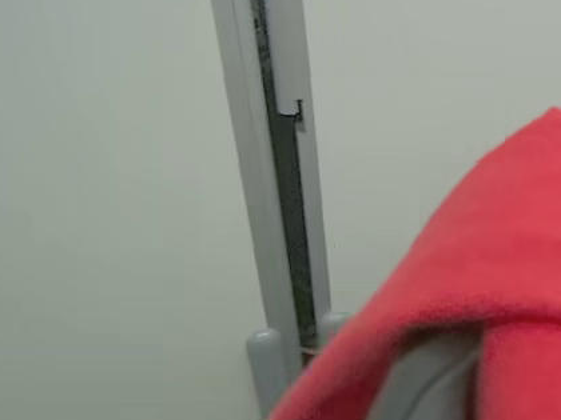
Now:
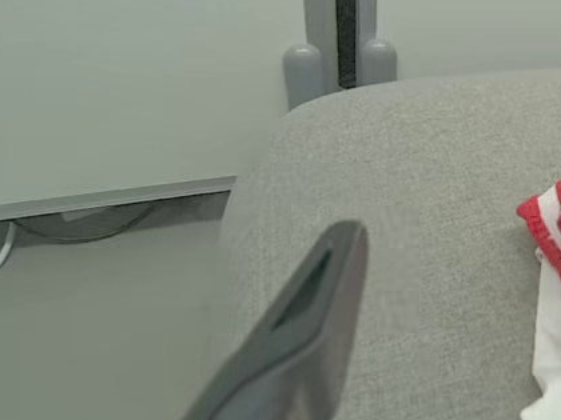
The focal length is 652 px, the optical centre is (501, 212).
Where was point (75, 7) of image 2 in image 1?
[50, 337]
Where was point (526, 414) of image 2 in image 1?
out of view
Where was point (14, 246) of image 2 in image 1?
out of view
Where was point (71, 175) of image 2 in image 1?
out of view
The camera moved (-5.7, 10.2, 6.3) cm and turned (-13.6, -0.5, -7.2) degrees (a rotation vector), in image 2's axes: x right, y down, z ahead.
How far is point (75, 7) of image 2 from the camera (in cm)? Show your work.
Match in image 1: (50, 337)
Lens distortion: too large to triangulate
Estimated depth ≈ 58.1 cm
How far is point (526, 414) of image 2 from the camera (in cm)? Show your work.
Match in image 1: out of view, so can't triangulate
Estimated depth ≈ 22.1 cm
